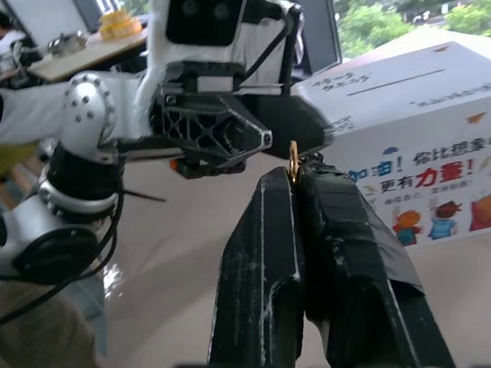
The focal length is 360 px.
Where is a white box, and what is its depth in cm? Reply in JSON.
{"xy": [430, 122], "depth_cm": 28.0}
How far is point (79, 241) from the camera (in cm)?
31.1
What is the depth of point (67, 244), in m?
0.304
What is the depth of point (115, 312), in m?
0.362
